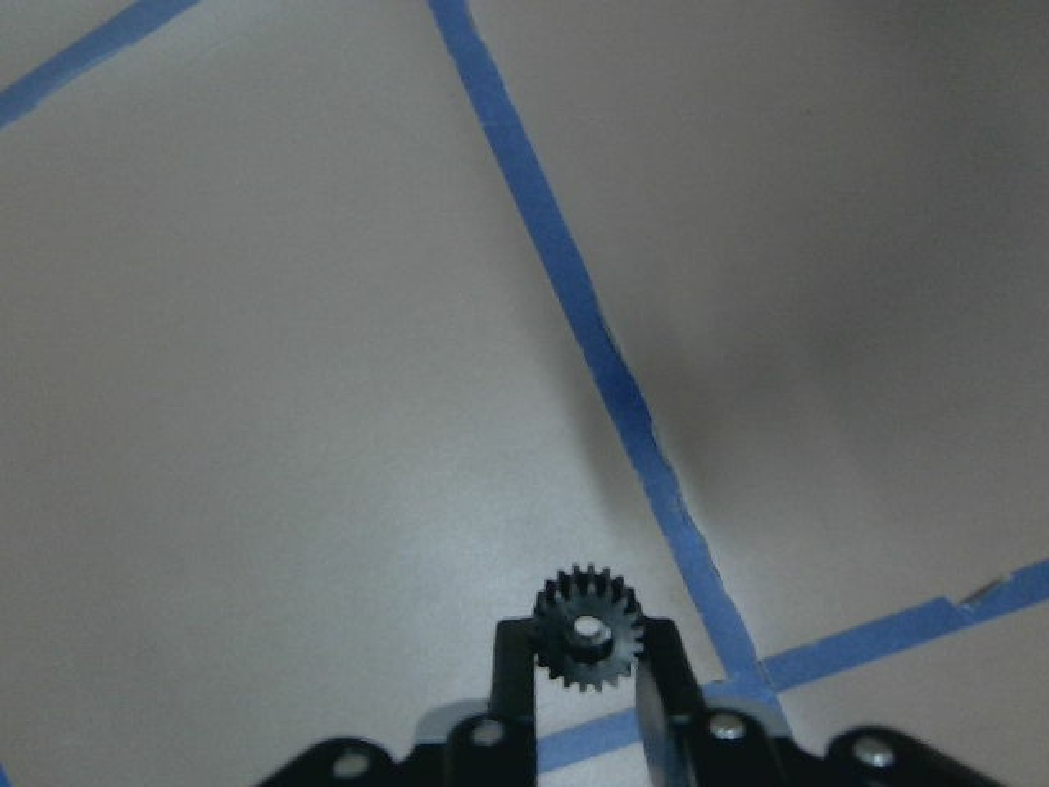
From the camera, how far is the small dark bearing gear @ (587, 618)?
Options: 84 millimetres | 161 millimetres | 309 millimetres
161 millimetres
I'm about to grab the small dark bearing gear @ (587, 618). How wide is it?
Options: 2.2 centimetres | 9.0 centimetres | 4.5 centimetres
2.2 centimetres
